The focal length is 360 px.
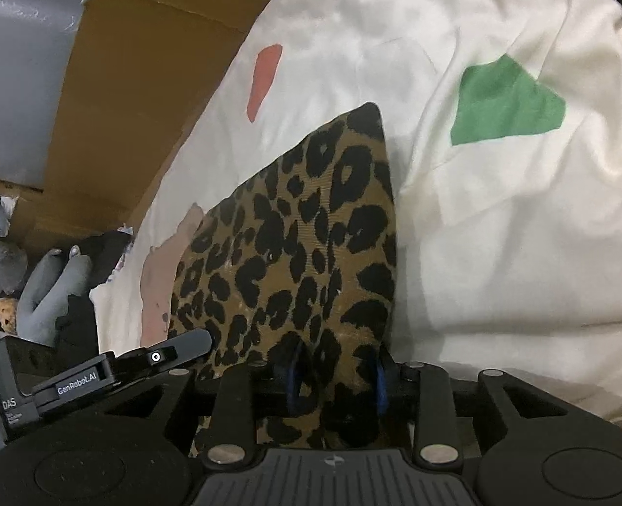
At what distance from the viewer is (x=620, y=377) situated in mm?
75

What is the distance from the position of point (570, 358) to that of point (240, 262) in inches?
6.16

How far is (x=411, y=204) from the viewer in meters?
0.152

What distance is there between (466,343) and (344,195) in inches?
2.76

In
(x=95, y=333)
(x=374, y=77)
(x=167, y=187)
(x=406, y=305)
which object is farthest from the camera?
(x=95, y=333)

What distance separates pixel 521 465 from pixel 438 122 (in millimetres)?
139

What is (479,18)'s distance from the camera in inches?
5.22

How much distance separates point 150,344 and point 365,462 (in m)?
0.429

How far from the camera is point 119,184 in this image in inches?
25.21

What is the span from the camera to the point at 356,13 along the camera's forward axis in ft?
0.681

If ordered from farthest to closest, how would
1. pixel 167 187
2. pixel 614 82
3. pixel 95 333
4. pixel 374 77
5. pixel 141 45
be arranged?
pixel 95 333 > pixel 167 187 > pixel 141 45 > pixel 374 77 > pixel 614 82

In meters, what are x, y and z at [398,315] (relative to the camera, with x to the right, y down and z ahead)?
(0.035, 0.025, 0.142)

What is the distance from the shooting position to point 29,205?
62.6cm

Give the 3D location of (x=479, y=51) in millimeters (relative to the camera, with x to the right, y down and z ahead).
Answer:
(72, -89, 129)

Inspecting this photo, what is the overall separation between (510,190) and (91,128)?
0.600 meters

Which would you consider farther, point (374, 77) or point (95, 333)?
point (95, 333)

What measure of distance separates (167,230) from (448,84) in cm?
37.4

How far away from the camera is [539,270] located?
0.299 feet

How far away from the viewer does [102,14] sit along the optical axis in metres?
0.310

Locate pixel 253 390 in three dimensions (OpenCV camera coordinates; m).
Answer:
(-0.015, 0.034, 0.085)

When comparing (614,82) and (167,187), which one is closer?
(614,82)

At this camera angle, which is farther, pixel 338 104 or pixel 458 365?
pixel 338 104

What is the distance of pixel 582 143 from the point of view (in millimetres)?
92
